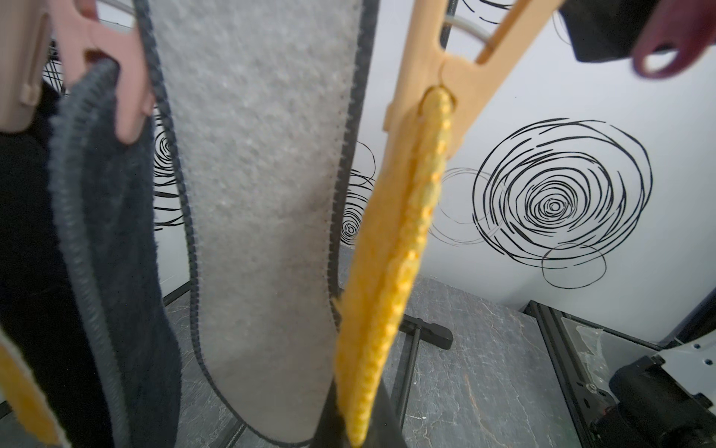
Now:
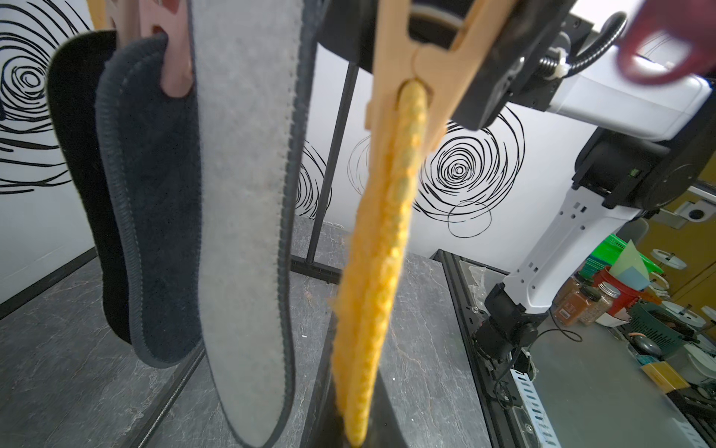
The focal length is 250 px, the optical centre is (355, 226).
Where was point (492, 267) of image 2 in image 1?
[612, 330]
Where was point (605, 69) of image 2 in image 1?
out of view
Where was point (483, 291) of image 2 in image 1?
[601, 362]
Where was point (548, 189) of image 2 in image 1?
[700, 229]
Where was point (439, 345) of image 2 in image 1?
[540, 432]
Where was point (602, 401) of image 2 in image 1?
out of view
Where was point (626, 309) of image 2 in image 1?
out of view
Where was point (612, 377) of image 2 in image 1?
out of view
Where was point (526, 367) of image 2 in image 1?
out of view
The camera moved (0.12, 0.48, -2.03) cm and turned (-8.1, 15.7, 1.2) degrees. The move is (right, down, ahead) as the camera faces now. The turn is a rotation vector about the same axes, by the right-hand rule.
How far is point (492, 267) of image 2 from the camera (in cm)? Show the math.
Same point in image 1: (612, 330)
Lens distortion: small
Without the rotation = (612, 330) rotated by (8.1, -15.7, -1.2) degrees = (495, 272)
Shift in y = 272 - 267 = 5 px, too small to triangulate
Depth ≈ 78.0 cm
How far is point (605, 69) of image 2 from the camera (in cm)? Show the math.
Same point in image 1: out of view, so can't triangulate
Depth ≈ 21.8 cm
